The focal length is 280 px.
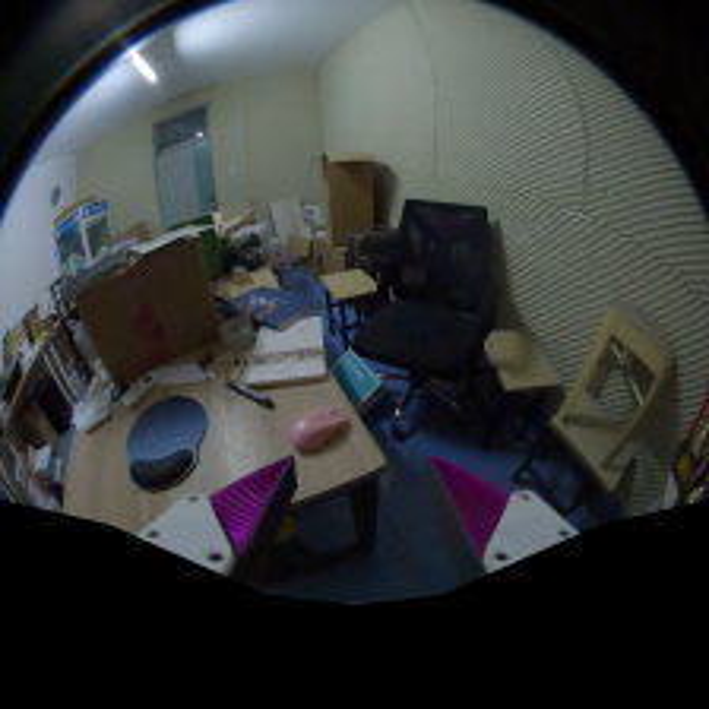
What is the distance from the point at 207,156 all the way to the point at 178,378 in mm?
3720

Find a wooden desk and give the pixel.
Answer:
(302,476)

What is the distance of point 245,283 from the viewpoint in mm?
1069

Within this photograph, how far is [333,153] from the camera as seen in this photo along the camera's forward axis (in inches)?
66.13

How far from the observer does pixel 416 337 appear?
1153 millimetres

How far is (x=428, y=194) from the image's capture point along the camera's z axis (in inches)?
62.51

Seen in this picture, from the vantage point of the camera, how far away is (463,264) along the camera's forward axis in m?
1.277

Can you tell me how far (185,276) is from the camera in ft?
1.955

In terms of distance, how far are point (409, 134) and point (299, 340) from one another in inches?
71.81

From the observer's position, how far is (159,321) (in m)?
0.606

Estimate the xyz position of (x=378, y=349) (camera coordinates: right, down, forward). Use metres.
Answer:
(0.093, -0.016, 1.112)

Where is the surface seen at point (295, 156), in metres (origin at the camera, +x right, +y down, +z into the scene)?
(-0.822, -2.743, 3.065)

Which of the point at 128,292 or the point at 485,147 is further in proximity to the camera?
the point at 485,147

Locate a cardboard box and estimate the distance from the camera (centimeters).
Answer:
(144, 308), 56.0 centimeters

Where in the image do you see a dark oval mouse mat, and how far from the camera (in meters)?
(166, 438), 0.449 meters

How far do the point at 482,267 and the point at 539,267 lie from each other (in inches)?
12.10

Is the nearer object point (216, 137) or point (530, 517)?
point (530, 517)

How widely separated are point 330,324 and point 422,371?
3.677ft

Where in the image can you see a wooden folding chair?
[618, 397]

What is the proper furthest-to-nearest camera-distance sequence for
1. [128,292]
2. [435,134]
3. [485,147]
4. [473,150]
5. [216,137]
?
[216,137] → [435,134] → [473,150] → [485,147] → [128,292]

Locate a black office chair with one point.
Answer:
(435, 286)

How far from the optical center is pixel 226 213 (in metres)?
2.085
